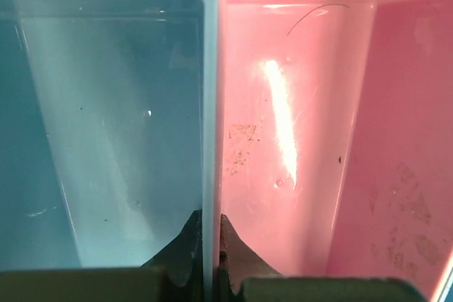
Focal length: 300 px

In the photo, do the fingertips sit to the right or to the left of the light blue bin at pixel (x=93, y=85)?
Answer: right
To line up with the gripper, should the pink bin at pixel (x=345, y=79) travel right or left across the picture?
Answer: left
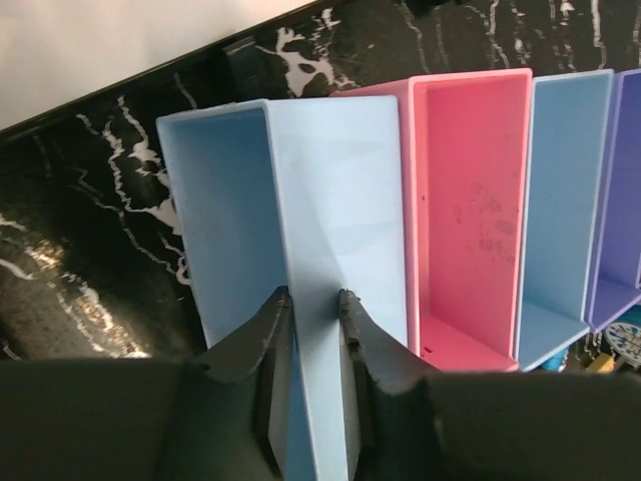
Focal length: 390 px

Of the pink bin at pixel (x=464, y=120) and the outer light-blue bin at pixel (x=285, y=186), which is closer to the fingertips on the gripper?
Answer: the outer light-blue bin
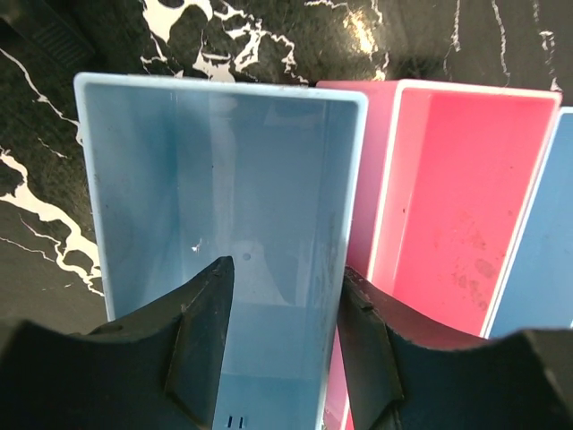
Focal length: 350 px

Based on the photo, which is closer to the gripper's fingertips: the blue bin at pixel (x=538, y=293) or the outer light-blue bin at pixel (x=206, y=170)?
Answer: the outer light-blue bin
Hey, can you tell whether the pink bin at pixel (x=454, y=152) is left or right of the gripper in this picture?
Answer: right
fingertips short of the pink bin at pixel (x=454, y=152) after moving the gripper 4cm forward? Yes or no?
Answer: yes
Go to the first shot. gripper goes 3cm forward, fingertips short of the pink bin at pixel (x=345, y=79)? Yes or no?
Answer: yes
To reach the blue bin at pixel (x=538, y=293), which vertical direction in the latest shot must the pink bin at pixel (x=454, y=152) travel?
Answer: down
